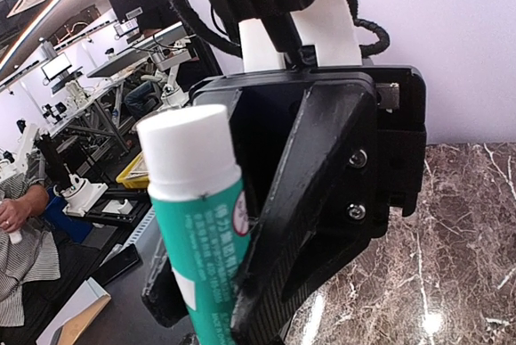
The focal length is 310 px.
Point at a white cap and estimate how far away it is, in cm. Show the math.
Pixel: (186, 142)
Edges: (145, 161), (231, 143)
Size in the image = sqrt((231 - 145)**2 + (161 - 143)**2) = 88 px
Actual size ~ 1.6 cm
Depth = focal length * actual size / size in the image = 310 * 1.6 / 88 = 5.6 cm
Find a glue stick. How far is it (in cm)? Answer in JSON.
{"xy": [196, 193], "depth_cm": 5.5}
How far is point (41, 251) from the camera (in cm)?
86.4
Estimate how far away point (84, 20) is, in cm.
397.7
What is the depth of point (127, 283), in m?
0.648
